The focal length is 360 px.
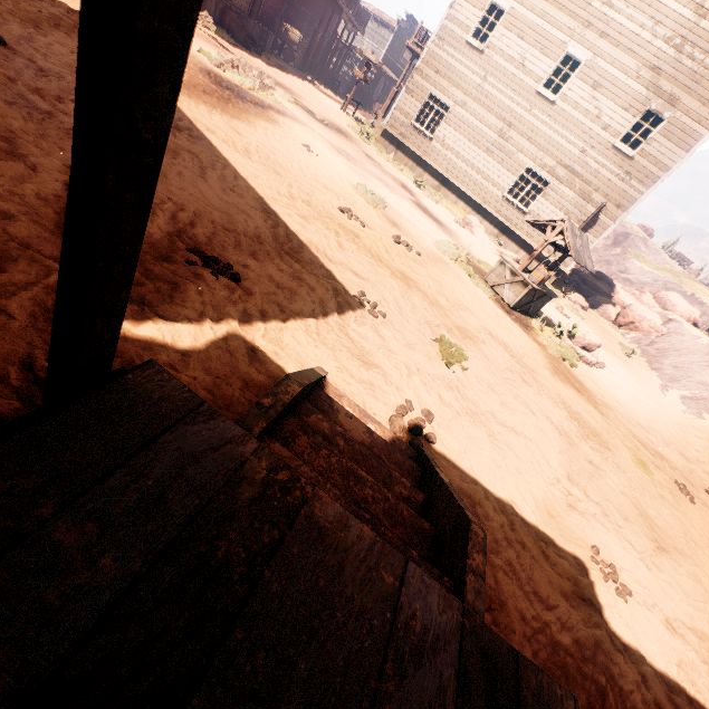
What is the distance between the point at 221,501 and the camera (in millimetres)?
1093

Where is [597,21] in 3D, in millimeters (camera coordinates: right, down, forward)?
(9570, -13077, 14015)

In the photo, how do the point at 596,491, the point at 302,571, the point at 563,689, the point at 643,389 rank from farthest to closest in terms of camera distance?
the point at 643,389 → the point at 596,491 → the point at 563,689 → the point at 302,571

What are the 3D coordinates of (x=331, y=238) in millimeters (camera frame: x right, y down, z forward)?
(-377, -1867, 5748)

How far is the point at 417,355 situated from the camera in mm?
4514

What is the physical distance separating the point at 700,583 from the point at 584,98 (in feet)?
58.5

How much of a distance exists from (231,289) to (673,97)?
19258mm

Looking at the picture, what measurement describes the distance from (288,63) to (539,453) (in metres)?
30.4

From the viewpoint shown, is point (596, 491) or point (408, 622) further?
point (596, 491)

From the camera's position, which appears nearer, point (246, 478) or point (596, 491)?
point (246, 478)

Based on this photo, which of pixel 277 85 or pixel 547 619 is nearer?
pixel 547 619

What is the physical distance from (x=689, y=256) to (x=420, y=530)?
106960mm

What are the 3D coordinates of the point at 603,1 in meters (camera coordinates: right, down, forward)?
(9.63, -13.64, 13.78)

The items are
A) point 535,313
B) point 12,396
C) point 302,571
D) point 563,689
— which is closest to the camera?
point 302,571

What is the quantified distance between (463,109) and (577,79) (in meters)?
4.62

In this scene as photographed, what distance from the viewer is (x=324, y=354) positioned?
346 cm

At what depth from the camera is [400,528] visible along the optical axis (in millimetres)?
1807

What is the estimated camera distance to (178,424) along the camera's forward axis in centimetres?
120

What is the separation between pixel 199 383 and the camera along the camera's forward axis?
235 centimetres

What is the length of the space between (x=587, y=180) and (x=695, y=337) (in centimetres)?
939

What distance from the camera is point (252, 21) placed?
63.9 ft

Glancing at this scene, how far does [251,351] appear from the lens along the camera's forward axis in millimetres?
2931

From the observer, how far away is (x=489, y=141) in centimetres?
1687
